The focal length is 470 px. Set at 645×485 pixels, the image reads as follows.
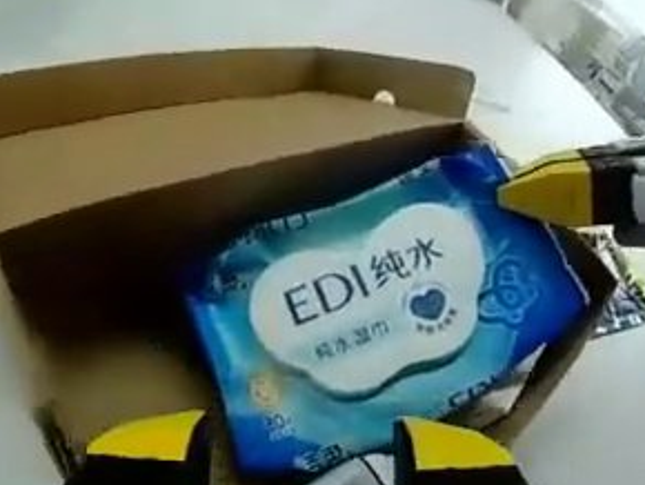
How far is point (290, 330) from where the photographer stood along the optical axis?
0.196 metres

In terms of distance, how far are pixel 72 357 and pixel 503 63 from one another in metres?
0.797

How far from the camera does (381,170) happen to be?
0.274m

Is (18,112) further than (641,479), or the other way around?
(641,479)

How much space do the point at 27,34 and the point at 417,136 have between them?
0.357 metres

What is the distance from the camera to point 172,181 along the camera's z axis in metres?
0.177

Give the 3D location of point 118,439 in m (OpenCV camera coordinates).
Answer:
(-0.039, 0.040, 0.081)

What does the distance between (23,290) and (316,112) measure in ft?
0.716

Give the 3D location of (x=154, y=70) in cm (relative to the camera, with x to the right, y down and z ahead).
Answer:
(-11.6, -11.7, 29.2)

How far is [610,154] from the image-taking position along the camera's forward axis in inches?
7.22

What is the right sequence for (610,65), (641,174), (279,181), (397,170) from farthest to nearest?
(610,65)
(397,170)
(279,181)
(641,174)

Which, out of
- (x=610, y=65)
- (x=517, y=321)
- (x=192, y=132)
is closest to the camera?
(x=517, y=321)

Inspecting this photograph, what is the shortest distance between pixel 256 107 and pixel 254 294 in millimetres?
162

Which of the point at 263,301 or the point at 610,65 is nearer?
the point at 263,301

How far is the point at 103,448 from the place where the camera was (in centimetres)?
7.6

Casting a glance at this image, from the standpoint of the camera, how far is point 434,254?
0.205 meters

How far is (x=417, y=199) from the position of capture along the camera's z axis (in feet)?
0.718

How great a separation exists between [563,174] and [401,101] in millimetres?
184

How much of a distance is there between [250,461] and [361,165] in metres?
0.163

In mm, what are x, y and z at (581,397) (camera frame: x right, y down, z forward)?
(197, 121, 305)

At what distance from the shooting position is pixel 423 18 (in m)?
0.735

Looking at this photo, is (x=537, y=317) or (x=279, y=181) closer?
(x=537, y=317)

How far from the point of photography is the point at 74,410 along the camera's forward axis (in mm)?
181
